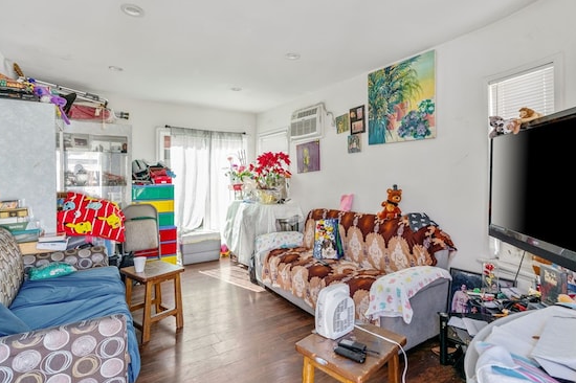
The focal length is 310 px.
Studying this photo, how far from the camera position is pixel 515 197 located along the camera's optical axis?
5.17ft

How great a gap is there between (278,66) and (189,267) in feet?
9.96

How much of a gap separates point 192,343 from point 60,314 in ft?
3.02

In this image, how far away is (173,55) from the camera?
2.82m

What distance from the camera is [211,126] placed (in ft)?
16.5

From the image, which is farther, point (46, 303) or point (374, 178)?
point (374, 178)

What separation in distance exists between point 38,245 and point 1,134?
38.7 inches

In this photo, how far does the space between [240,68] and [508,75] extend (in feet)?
7.56

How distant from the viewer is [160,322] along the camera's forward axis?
2757mm

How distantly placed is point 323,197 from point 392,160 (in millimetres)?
1150

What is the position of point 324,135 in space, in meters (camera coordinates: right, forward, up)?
(0.46, 3.90, 0.71)

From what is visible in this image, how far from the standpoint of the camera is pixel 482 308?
183 cm

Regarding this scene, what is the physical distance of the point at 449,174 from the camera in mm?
2528

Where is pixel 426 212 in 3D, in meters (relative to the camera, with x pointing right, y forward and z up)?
(1.23, 2.72, -0.19)

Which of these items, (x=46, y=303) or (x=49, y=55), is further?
(x=49, y=55)

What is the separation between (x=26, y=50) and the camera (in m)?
2.73

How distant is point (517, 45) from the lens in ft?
6.78

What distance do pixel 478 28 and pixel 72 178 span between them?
170 inches

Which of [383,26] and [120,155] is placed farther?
[120,155]

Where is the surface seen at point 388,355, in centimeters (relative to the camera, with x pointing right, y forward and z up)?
(43, 134, -71)

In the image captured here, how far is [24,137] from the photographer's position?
2694 millimetres

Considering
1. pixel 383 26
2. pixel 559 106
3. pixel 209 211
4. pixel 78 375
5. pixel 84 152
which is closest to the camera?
pixel 78 375

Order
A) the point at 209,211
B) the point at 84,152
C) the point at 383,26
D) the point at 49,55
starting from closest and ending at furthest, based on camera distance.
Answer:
the point at 383,26
the point at 49,55
the point at 84,152
the point at 209,211
